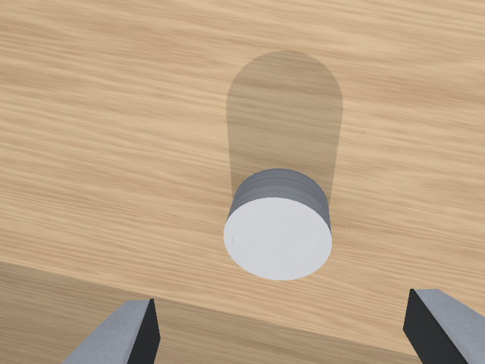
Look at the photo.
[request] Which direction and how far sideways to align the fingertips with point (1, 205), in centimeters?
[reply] 16.1cm left.
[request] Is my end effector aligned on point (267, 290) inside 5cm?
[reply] No.
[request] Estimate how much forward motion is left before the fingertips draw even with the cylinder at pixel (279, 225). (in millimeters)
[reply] 46mm.
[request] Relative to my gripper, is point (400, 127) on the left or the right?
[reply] Right.
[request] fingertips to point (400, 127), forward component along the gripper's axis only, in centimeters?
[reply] 5.6cm.
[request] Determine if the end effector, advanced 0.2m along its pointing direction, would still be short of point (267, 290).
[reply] No.
